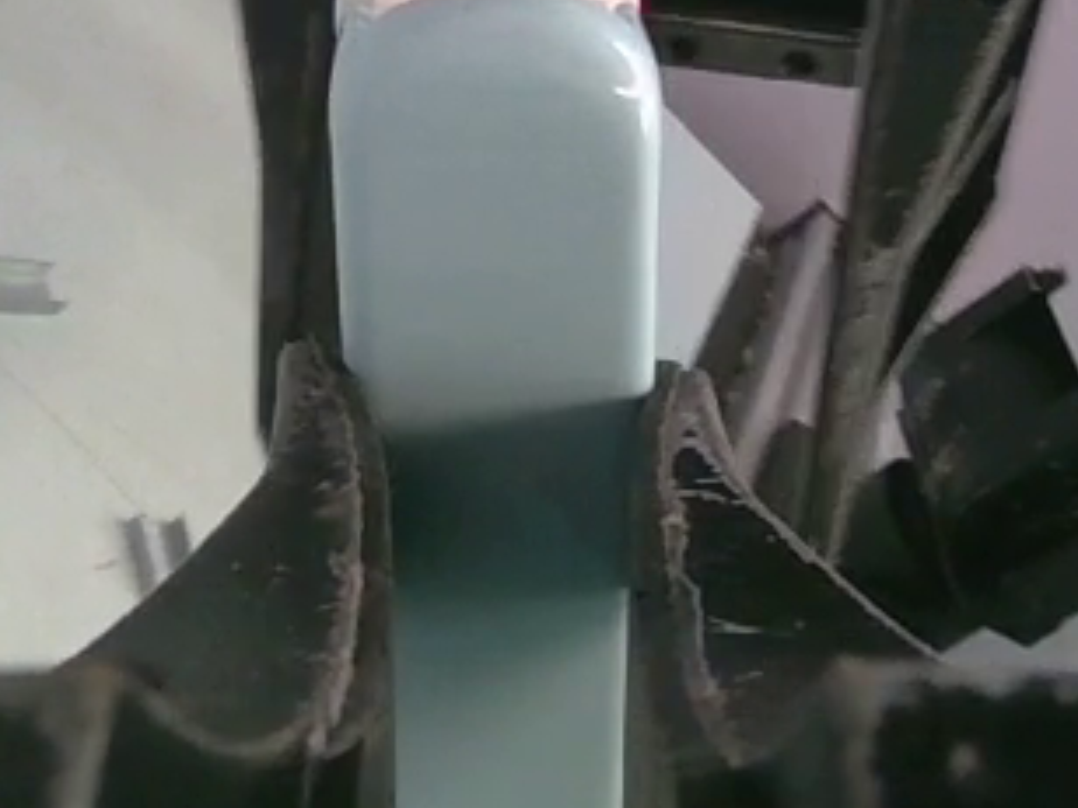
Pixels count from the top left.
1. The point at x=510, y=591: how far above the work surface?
19.3 cm
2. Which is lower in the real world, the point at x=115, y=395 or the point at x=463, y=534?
The point at x=115, y=395
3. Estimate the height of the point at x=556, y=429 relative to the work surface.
20.8 cm
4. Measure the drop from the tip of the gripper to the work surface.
19.8 cm
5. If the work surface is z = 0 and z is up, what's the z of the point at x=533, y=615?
19.2 cm
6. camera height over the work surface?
28.0 cm
